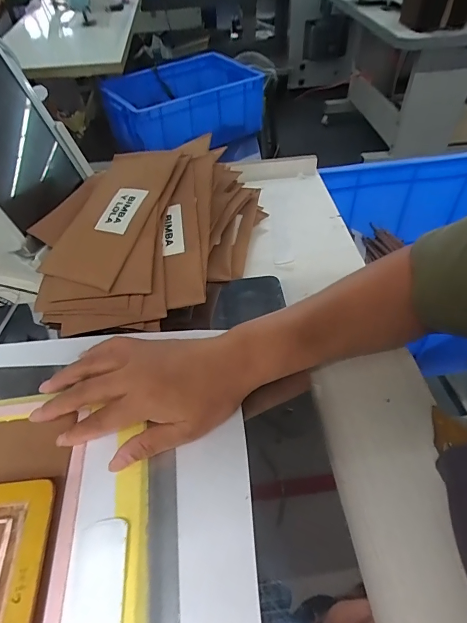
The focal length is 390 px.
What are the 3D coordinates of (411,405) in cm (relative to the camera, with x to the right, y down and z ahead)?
(15.9, 8.4, 35.0)

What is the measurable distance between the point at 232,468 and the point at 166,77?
1628 mm

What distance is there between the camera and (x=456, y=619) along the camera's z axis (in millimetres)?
238

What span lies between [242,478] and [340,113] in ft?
8.70

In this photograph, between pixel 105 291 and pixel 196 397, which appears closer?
pixel 196 397

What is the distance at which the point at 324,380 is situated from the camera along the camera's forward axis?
368 millimetres

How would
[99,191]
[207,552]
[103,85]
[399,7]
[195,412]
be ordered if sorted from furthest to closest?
[399,7], [103,85], [99,191], [195,412], [207,552]

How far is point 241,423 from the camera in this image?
0.33 meters

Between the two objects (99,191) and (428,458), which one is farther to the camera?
(99,191)

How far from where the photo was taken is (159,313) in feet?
1.25

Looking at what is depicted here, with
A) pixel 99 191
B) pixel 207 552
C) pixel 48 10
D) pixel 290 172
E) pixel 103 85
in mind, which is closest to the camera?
pixel 207 552

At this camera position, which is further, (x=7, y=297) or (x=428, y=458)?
(x=7, y=297)

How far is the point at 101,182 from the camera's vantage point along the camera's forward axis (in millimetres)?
468

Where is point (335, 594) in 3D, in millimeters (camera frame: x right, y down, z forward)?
(145, 402, 553)

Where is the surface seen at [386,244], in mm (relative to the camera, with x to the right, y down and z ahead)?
(293, -128, 748)

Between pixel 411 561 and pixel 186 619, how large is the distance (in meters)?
0.15

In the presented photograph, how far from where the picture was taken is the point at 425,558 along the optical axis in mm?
266

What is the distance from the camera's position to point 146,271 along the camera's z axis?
0.38 m

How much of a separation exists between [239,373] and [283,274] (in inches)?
7.55

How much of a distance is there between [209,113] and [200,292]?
3.987 ft

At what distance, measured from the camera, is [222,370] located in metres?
0.31

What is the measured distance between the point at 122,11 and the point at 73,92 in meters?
0.75

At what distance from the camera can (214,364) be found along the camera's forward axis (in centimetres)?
31.3
